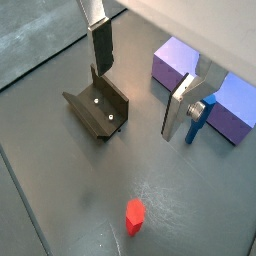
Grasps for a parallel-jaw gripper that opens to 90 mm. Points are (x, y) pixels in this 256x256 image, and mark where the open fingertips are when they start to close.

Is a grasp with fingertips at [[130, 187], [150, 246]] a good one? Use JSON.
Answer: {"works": true}

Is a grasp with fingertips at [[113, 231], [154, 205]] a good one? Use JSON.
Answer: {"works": true}

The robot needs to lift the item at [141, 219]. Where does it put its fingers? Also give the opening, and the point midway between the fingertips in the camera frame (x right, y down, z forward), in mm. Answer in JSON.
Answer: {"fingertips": [[119, 211], [149, 224]], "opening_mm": 45, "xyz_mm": [13, 96, 222]}

